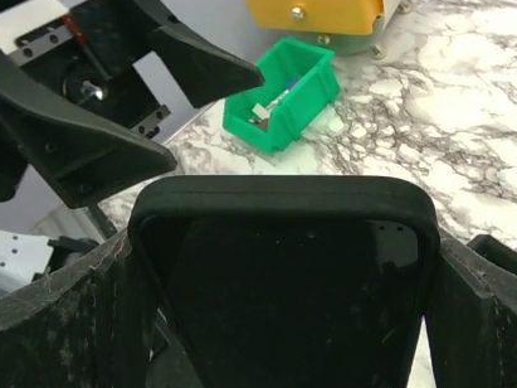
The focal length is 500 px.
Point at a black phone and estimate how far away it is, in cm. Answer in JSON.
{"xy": [289, 277], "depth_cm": 12.7}
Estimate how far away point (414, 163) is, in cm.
67.9
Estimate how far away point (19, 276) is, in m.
0.538
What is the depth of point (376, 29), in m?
0.765
